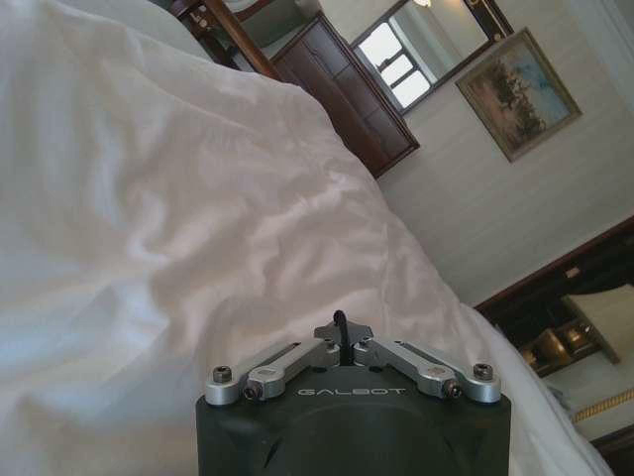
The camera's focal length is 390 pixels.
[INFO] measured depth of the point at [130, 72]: 0.3 meters
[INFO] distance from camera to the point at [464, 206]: 3.4 meters
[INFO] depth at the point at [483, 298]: 3.6 meters
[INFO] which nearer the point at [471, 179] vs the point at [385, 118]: the point at [385, 118]
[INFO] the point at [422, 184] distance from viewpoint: 3.4 meters
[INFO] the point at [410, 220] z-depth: 3.5 meters
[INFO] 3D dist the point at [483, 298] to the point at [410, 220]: 1.0 meters
